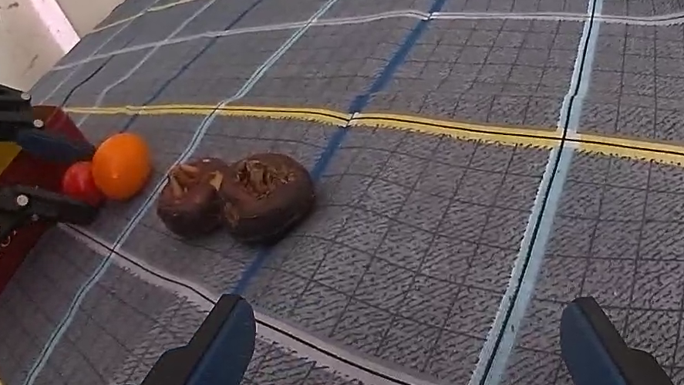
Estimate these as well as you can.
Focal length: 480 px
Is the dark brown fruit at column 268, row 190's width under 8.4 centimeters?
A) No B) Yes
B) Yes
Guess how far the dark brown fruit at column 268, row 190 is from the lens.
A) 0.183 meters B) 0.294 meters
A) 0.183 meters
